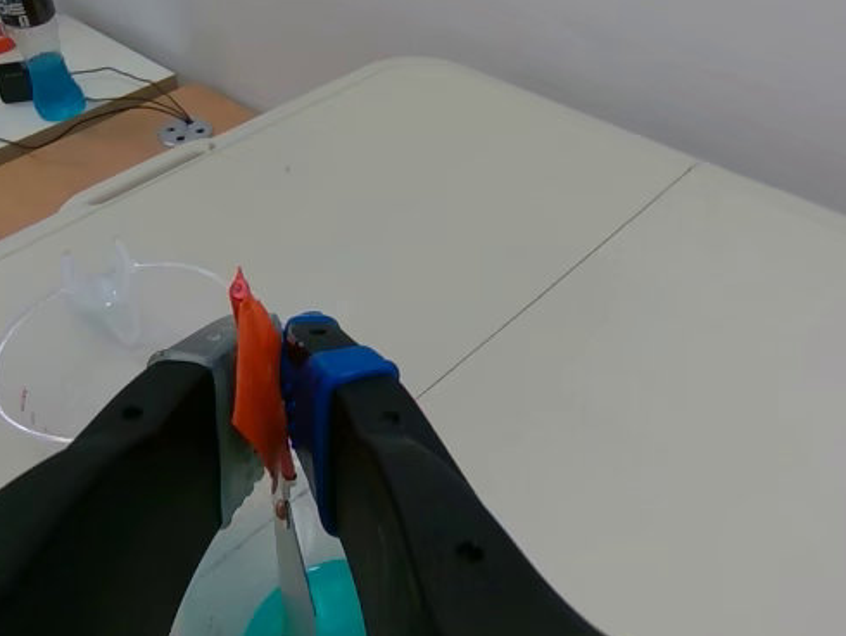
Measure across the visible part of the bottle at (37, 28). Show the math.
True size ≈ 6.3 cm
Edge pixels: (12, 38), (57, 21)
Apparent size = sqrt((57 - 12)^2 + (38 - 21)^2) = 48 px
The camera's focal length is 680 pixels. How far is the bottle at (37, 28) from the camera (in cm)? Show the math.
Depth = focal length * true size / apparent size = 680 * 6.3 / 48 = 89.2 cm
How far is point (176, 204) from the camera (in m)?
0.454
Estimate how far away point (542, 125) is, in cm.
50.6
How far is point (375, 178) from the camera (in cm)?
46.9
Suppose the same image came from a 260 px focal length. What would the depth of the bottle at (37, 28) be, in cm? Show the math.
Depth = focal length * true size / apparent size = 260 * 6.3 / 48 = 34.1 cm
